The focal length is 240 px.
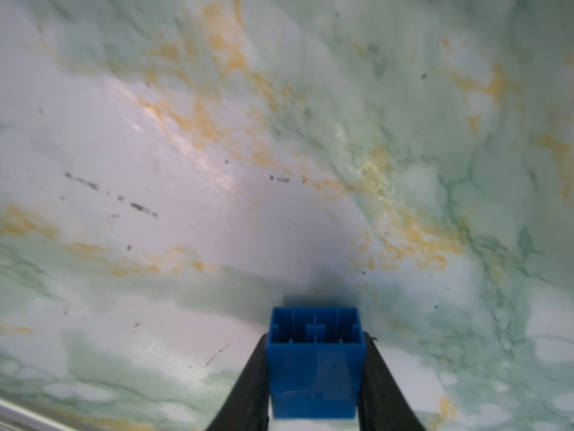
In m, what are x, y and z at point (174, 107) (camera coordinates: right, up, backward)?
(-0.031, 0.028, -0.070)

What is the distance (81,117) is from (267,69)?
0.054m

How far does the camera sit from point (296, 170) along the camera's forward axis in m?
0.075

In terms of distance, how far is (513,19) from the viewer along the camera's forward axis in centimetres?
5.5

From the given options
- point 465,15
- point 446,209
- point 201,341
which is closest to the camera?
point 465,15

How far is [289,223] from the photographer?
8.2 cm

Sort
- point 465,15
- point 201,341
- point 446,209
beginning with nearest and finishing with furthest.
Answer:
point 465,15 < point 446,209 < point 201,341

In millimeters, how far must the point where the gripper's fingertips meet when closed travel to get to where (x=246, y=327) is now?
26

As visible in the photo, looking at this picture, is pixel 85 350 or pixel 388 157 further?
pixel 85 350

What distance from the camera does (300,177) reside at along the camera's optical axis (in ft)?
0.247

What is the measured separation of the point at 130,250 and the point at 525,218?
0.138 metres

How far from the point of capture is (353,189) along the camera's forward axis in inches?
2.98

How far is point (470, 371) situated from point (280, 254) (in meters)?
0.107

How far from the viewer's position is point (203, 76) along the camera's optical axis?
0.066 m

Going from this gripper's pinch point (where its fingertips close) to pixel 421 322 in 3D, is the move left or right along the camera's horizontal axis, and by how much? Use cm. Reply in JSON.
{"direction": "right", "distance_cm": 4.8}

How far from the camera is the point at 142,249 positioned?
0.295 ft

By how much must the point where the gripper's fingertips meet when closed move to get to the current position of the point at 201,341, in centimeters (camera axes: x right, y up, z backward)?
(-4.4, -0.2, -1.2)

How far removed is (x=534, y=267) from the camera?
0.083m

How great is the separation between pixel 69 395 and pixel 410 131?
0.593ft

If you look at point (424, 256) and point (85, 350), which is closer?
point (424, 256)

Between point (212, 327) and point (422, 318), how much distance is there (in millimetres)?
87

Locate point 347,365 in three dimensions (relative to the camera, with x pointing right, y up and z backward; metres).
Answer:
(0.020, -0.046, -0.079)

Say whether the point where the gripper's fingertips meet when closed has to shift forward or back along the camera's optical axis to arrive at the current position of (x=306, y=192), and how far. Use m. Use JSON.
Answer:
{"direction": "back", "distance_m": 0.018}

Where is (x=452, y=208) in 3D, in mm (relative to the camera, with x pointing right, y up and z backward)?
(55, 2, -76)

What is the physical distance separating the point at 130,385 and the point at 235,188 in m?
0.108

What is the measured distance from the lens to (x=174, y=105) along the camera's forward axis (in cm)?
6.9

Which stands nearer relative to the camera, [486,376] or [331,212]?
[331,212]
